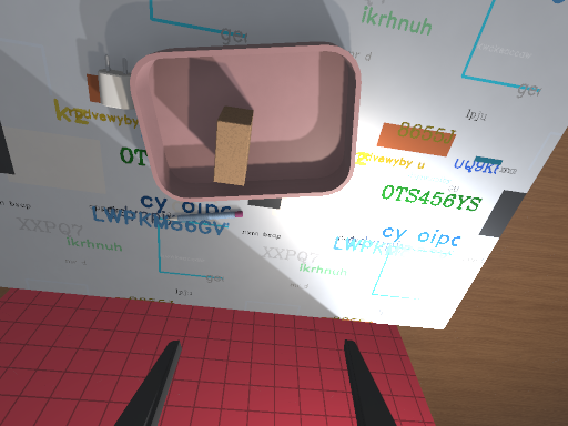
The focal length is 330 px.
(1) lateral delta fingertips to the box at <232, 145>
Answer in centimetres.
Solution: Something like 5.1 centimetres left.
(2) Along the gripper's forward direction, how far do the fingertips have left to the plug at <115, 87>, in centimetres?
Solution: Close to 31.3 centimetres.
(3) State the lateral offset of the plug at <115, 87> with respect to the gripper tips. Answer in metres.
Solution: Something like 0.185 metres left.
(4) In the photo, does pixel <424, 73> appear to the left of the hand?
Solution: No
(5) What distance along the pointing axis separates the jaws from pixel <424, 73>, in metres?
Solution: Around 0.349 metres to go.
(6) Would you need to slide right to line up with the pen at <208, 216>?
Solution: No
